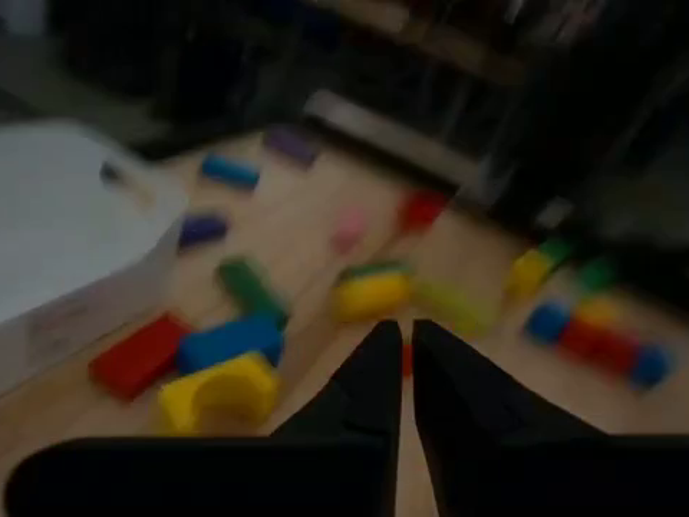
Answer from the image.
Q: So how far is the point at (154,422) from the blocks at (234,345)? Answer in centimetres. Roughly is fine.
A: around 6 cm
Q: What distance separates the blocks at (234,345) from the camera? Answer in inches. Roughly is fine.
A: around 12 in
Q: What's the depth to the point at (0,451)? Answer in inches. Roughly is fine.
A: around 10 in
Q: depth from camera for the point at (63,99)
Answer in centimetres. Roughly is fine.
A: around 247 cm
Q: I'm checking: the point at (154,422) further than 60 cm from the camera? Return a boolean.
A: false
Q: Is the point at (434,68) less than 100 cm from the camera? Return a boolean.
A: false
